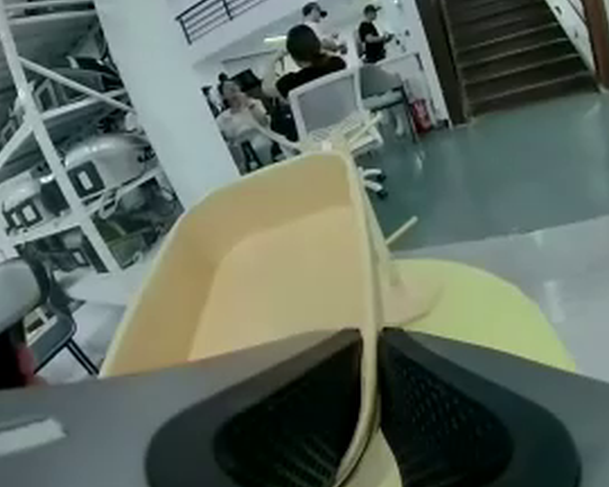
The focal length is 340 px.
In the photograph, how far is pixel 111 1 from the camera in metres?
1.219

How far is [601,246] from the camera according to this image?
983mm

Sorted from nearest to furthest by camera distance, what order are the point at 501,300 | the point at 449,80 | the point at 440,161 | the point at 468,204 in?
the point at 501,300
the point at 468,204
the point at 440,161
the point at 449,80

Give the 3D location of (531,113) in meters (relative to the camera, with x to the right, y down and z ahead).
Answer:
(1.768, -0.971, 2.139)

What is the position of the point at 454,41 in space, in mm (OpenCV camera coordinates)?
(1584, -2166, 2991)

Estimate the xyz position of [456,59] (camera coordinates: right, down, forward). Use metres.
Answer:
(1.519, -1.851, 2.869)

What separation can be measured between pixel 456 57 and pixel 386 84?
3.688ft

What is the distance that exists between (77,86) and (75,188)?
455 mm

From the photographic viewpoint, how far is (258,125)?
2.750 metres

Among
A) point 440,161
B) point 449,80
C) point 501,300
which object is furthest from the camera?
point 449,80

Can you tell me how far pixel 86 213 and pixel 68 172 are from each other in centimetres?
29.1

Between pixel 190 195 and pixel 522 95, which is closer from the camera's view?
pixel 190 195

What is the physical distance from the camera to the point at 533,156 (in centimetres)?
165.6

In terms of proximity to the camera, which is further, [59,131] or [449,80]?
[449,80]

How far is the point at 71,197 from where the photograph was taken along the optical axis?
1.284m

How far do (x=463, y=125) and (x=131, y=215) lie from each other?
260.5 centimetres

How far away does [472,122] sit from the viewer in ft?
8.284

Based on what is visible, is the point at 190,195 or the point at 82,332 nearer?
the point at 190,195

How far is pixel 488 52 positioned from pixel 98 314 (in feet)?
13.974

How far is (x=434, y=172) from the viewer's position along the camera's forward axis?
2080 mm

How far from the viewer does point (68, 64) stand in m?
1.284

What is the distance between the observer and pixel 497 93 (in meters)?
2.476

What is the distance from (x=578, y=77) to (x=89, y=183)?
3.483 m
